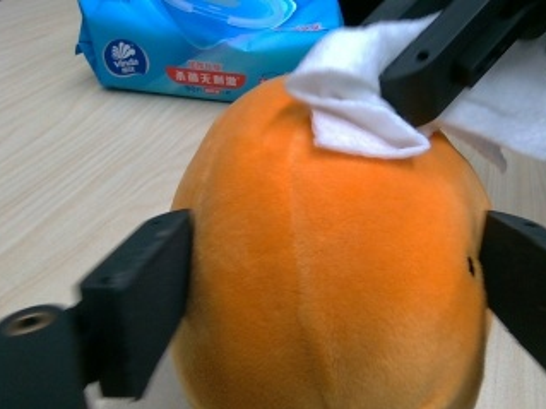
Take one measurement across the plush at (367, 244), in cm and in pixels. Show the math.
Actual size ≈ 6.6 cm
Edges: (193, 243), (477, 246)
Apparent size = √((477 - 193)² + (246 - 243)²) = 284 px
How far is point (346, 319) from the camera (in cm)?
6.9
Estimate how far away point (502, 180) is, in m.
0.263
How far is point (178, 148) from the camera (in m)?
0.260
